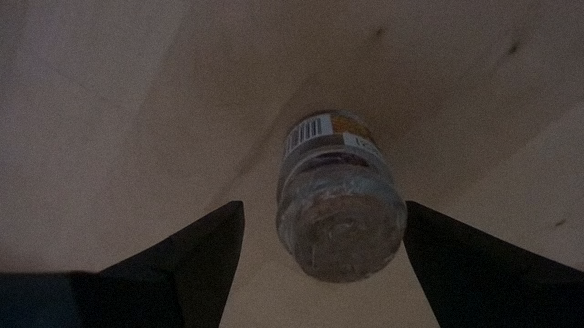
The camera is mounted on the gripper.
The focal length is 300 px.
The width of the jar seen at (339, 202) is 3.8 centimeters.
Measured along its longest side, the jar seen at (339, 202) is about 6.0 centimeters.
